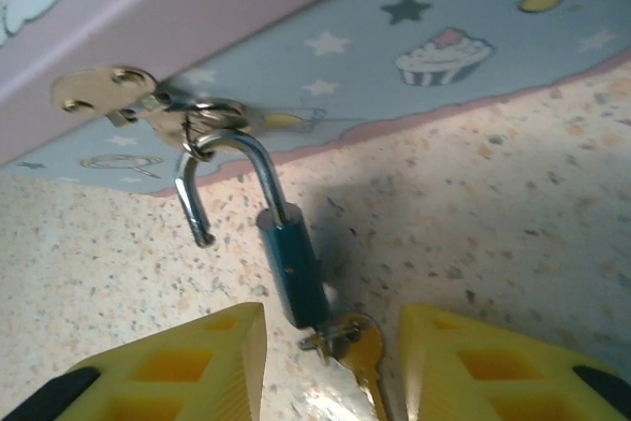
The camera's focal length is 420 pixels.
> As a diptych made by cutting this image in two, which panel omits the hasp seen at (143, 99), right or left?
right
> Does a rightward nudge carry the hasp seen at (143, 99) away from the centre or toward the centre of the image?
toward the centre
